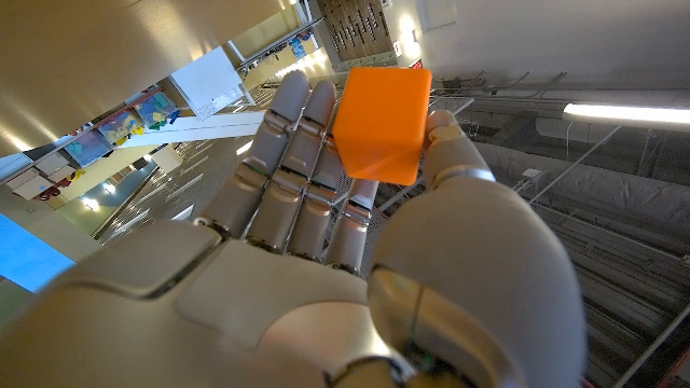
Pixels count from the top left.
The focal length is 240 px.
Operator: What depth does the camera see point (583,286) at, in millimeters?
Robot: 2433 mm.
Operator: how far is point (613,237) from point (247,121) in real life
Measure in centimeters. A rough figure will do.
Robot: Best guess: 537 cm.
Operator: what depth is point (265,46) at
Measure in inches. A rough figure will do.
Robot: Point (265,46) sits about 167 in away.
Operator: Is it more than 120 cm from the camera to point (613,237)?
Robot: yes
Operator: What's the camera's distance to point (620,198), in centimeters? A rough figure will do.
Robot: It's roughly 193 cm from the lens.
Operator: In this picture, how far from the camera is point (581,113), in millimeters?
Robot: 2316 mm, roughly.
